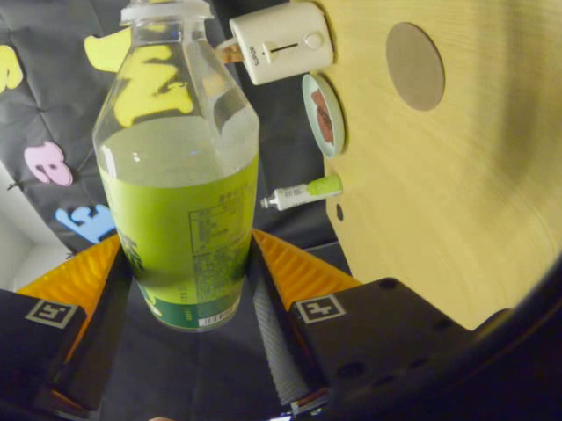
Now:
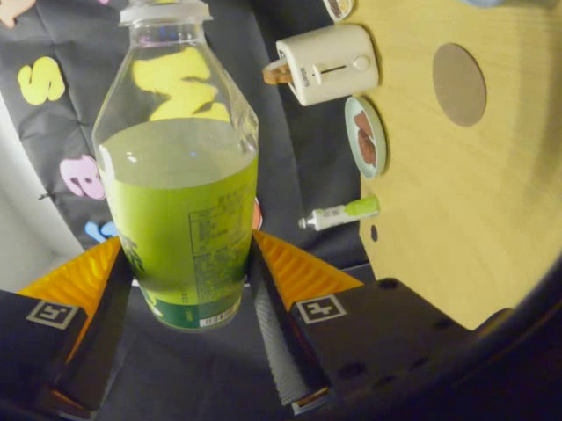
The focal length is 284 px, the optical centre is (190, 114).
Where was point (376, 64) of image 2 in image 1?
[331, 42]
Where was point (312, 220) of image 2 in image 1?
[274, 199]
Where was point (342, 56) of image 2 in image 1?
[294, 34]
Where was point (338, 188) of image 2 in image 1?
[299, 166]
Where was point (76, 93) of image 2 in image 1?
[34, 80]
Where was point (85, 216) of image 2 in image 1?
[54, 203]
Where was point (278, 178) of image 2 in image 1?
hidden
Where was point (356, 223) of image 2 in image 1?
[321, 202]
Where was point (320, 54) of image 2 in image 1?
[272, 32]
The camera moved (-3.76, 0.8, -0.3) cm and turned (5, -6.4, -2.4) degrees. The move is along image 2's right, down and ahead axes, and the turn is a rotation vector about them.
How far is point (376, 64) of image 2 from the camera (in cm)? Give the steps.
Same point in image 1: (331, 42)
Lens distortion: too large to triangulate
Depth ≈ 47.7 cm
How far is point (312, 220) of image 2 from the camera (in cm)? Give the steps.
Same point in image 1: (274, 199)
Lens distortion: too large to triangulate
Depth ≈ 62.8 cm
